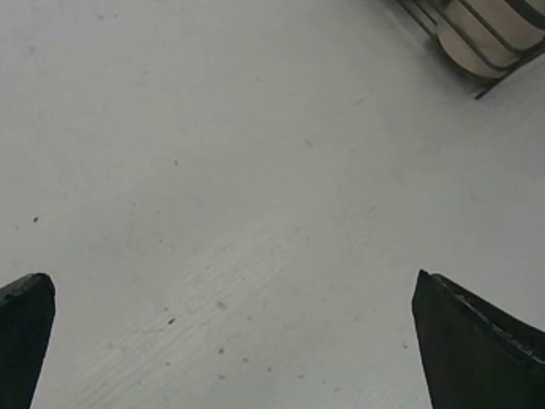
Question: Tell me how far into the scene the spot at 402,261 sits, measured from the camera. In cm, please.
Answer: 43.6 cm.

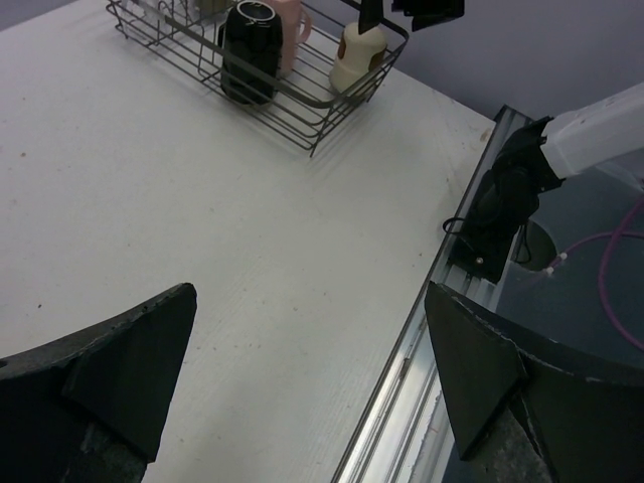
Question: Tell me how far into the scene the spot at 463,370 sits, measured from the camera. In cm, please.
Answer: 11.7 cm.

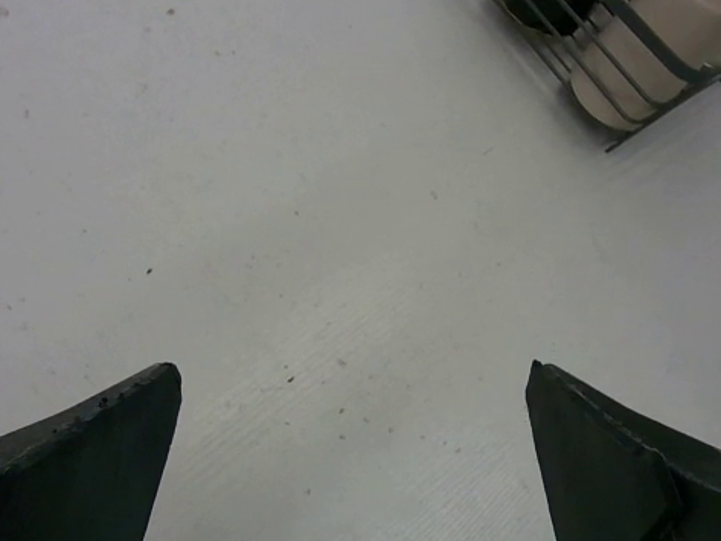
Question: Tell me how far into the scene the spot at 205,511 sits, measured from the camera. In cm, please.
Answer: 31.6 cm.

